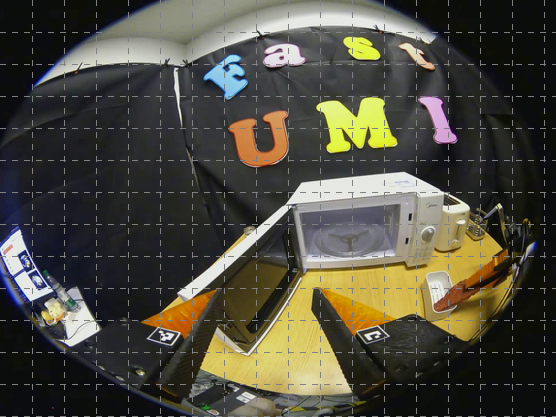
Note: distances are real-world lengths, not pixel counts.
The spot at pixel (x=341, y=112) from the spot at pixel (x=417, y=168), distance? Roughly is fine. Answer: 466 millimetres
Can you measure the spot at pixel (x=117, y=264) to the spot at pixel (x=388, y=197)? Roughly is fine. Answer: 1033 millimetres
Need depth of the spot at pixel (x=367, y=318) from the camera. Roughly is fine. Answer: 87 millimetres
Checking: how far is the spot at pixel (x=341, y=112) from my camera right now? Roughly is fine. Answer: 712 millimetres
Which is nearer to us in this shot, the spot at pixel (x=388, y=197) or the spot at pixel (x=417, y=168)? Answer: the spot at pixel (x=388, y=197)
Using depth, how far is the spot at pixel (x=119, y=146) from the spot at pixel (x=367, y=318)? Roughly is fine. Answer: 970 millimetres
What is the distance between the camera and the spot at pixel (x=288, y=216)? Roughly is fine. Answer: 411 millimetres
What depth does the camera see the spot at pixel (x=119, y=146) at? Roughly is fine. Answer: 550 millimetres
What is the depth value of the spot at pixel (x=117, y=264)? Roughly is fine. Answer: 554 millimetres
